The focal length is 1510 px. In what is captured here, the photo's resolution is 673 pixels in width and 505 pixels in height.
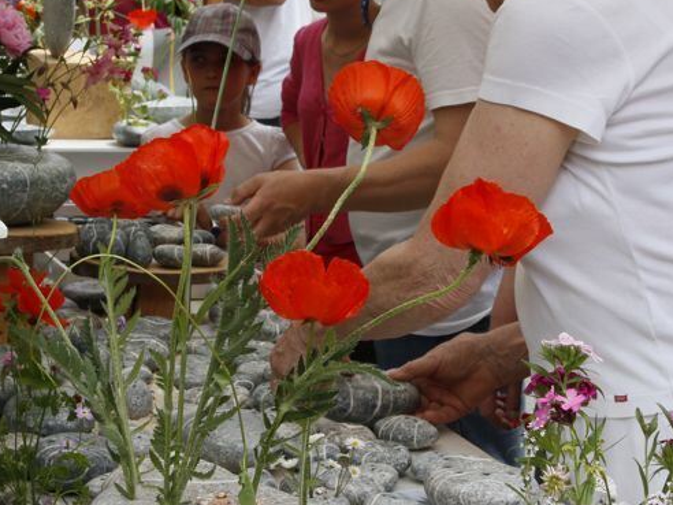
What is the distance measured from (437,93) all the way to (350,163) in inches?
9.5

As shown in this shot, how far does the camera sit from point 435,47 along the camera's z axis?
7.05 feet

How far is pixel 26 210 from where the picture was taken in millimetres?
2376

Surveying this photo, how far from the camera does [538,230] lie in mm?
1181

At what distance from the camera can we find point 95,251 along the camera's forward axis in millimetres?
2711

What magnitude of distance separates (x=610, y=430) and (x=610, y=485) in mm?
56

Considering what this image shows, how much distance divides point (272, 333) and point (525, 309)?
0.91 meters

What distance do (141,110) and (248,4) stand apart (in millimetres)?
510

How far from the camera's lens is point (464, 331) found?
7.59 feet

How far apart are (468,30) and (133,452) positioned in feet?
3.20

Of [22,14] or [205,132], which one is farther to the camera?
[22,14]

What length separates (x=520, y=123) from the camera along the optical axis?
151 cm

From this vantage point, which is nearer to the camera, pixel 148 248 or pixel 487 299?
pixel 487 299

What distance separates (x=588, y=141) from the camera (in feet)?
5.05

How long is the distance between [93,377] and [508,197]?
45cm

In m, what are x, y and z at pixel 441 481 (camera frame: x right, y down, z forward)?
(0.11, 0.24, 1.61)

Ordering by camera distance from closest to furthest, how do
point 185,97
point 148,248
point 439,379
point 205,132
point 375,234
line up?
point 205,132 < point 439,379 < point 375,234 < point 148,248 < point 185,97

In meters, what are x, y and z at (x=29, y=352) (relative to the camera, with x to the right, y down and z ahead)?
(-0.31, 0.10, 1.54)

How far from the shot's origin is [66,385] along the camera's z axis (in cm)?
200

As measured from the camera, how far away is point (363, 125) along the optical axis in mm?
1380

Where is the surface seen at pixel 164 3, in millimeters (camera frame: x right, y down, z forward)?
(-630, -914, 5515)

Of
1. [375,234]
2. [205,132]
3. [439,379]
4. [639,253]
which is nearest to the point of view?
[205,132]

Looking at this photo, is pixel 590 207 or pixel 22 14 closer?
pixel 590 207
